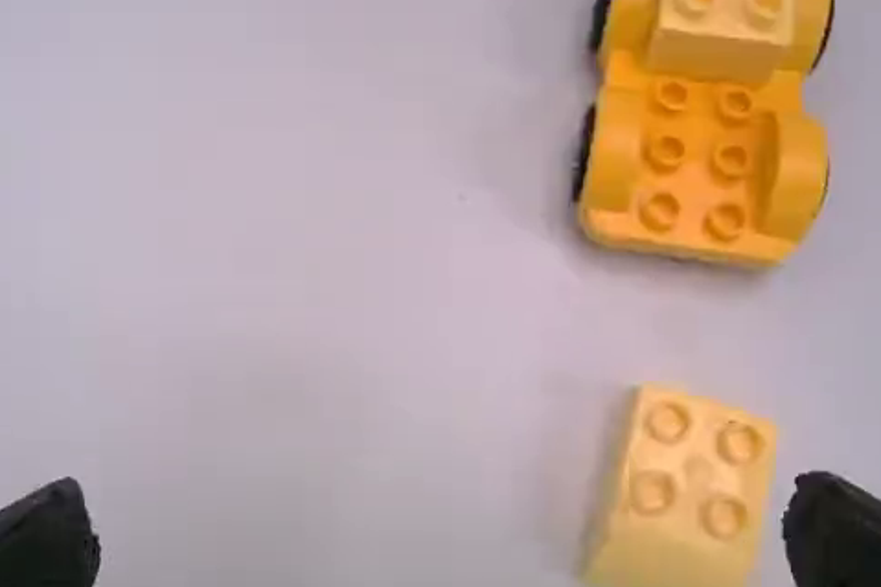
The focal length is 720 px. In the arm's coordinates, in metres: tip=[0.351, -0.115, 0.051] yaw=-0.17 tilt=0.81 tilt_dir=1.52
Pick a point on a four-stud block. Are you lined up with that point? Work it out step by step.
Four-stud block: pixel (685, 494)
Where the gripper would land if it went straight down: (486, 513)
Offset right in the picture: about 0.044 m
Offset up in the picture: about 0.004 m
Picture right, in the arm's axes = (cos(yaw), sin(yaw)) = (cos(-0.17), sin(-0.17)) = (0.986, -0.169)
Picture up, in the arm's axes = (-sin(yaw), cos(yaw)) = (0.169, 0.986)
Move = offset right * picture right + offset up * picture up = 0.044 * (0.986, -0.169) + 0.004 * (0.169, 0.986) = (0.044, -0.003) m
Target = tip + move = (0.351, -0.115) + (0.044, -0.003) = (0.395, -0.118) m
Length of the move = sqrt(0.044^2 + (-0.003)^2) = 0.044 m
Lined up (within 0.02 m)? 0.044 >= 0.02, so no
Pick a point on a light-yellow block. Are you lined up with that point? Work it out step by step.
Light-yellow block: pixel (727, 0)
Where the gripper would land if it went straight down: (486, 513)
Offset right in the picture: about 0.064 m
Offset up in the picture: about 0.117 m
Picture right, in the arm's axes = (cos(yaw), sin(yaw)) = (cos(-0.17), sin(-0.17)) = (0.986, -0.169)
Picture up, in the arm's axes = (-sin(yaw), cos(yaw)) = (0.169, 0.986)
Move = offset right * picture right + offset up * picture up = 0.064 * (0.986, -0.169) + 0.117 * (0.169, 0.986) = (0.083, 0.105) m
Target = tip + move = (0.351, -0.115) + (0.083, 0.105) = (0.434, -0.010) m
Length of the move = sqrt(0.083^2 + 0.105^2) = 0.134 m
Lined up (within 0.02 m)? 0.134 >= 0.02, so no
